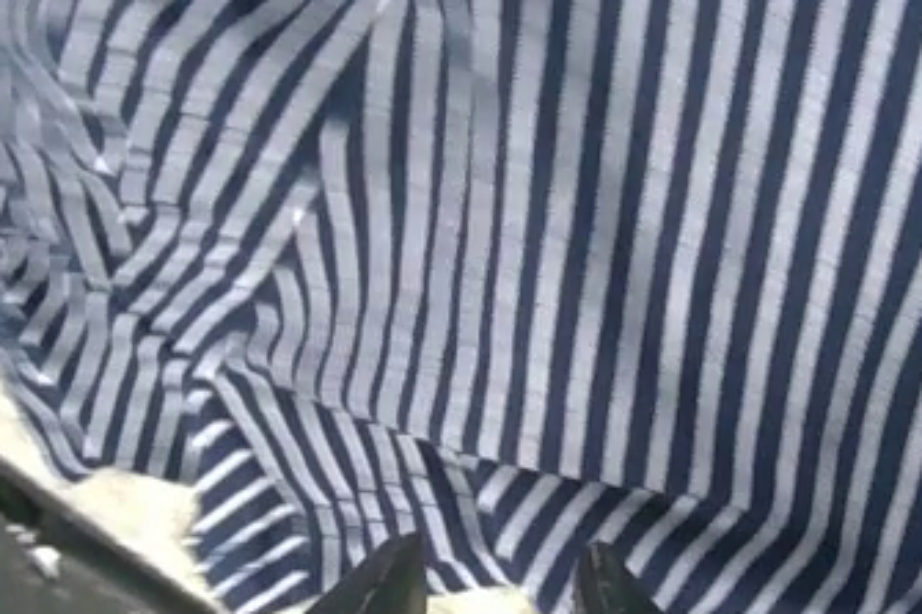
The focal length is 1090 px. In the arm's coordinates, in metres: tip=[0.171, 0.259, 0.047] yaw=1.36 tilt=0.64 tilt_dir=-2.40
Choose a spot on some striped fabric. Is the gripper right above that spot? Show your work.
Striped fabric: at (827, 194)
Spot straight below the gripper: (615, 450)
Gap right in the image: about 0.029 m
Gap up in the image: about 0.047 m
Image right, in the arm's axes = (cos(yaw), sin(yaw)) = (cos(1.36), sin(1.36)) = (0.209, 0.978)
Image up, in the arm's axes = (-sin(yaw), cos(yaw)) = (-0.978, 0.209)
Move = gap right * image right + gap up * image up = 0.029 * (0.209, 0.978) + 0.047 * (-0.978, 0.209) = (-0.040, 0.038) m
Target = tip + move = (0.171, 0.259) + (-0.040, 0.038) = (0.131, 0.297) m
Length of the move = sqrt((-0.040)^2 + 0.038^2) = 0.055 m
Lined up (within 0.02 m)? 0.055 >= 0.02, so no
